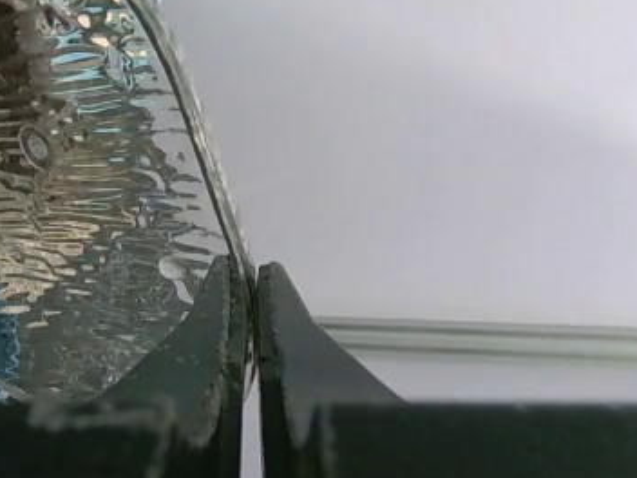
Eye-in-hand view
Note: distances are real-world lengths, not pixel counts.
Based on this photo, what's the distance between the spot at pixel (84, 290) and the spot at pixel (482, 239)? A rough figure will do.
Approx. 57 cm.

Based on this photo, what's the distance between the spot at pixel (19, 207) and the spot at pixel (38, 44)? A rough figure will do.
Approx. 4 cm.

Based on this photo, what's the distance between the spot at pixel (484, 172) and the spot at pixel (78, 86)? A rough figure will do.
Approx. 54 cm.

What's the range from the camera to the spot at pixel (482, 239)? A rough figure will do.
Approx. 70 cm.

